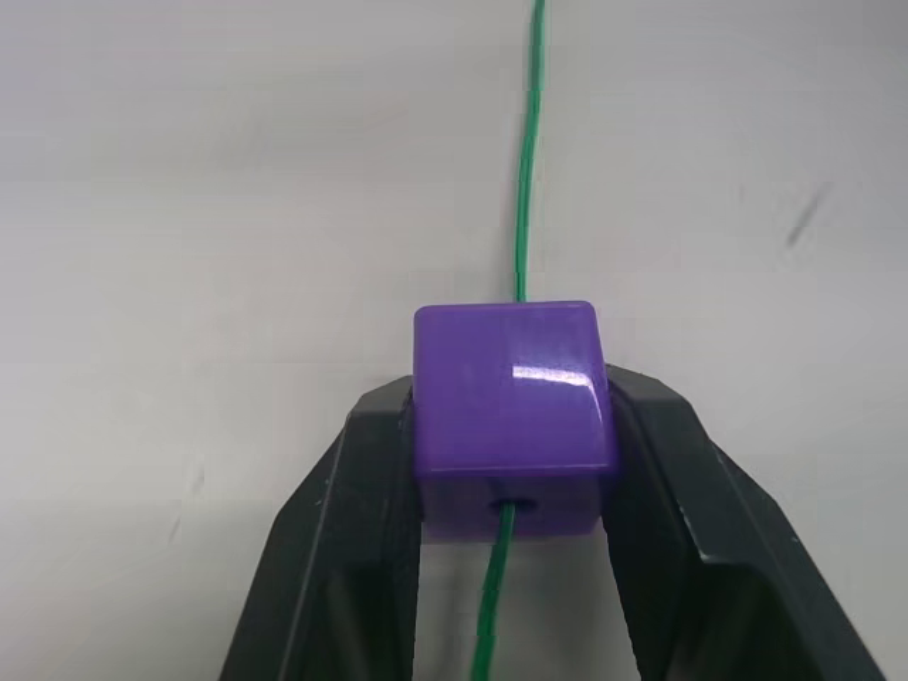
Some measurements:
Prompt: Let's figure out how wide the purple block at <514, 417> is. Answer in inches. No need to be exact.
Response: Around 1 in, I'd say.

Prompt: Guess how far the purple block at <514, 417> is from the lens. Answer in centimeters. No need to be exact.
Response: Looks like 8 cm.

